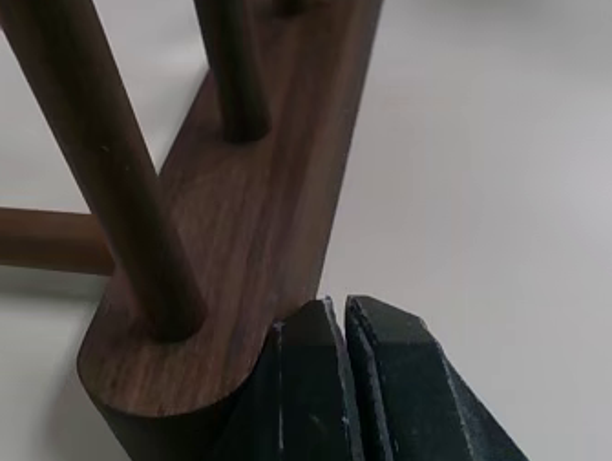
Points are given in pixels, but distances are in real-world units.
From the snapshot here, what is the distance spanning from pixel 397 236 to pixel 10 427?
70 millimetres

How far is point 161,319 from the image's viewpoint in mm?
90

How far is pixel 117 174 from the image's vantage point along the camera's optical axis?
7.6 centimetres

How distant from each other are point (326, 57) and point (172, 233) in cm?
6.3

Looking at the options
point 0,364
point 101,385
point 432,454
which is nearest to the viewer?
point 432,454

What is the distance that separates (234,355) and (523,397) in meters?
0.041

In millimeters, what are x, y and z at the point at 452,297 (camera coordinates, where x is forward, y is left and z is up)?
(113, -23, -11)

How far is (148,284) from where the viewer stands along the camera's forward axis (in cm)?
8.6

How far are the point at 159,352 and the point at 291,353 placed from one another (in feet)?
0.069

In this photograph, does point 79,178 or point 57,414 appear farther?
point 57,414

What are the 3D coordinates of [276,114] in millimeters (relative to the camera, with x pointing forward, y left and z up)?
(126, 5, 20)

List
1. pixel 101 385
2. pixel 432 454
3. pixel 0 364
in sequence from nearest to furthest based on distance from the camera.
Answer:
pixel 432 454, pixel 101 385, pixel 0 364

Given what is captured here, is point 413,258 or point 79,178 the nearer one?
point 79,178

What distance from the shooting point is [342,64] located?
0.135 metres

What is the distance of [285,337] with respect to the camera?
0.276 feet

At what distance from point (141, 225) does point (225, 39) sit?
44 millimetres

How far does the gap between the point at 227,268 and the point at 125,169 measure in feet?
0.094

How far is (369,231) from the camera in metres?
0.126

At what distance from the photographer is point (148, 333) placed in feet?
0.307

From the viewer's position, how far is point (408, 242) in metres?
0.123

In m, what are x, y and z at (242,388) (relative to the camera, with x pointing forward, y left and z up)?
(0.087, 0.008, -0.019)

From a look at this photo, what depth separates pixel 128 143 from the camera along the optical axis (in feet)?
0.249

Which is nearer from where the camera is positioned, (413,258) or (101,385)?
(101,385)
